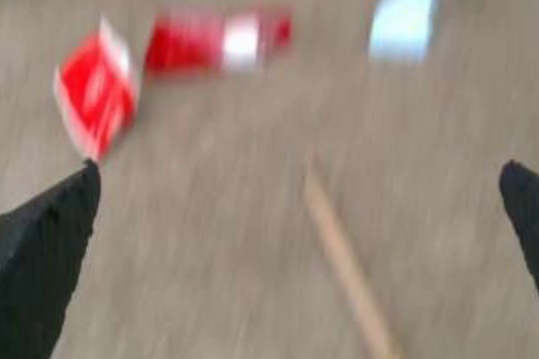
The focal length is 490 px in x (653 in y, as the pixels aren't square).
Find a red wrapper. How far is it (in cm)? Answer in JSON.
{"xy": [98, 84], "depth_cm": 65.2}
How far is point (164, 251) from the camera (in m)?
0.53
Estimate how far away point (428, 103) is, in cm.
63.0
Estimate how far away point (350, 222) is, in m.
0.53
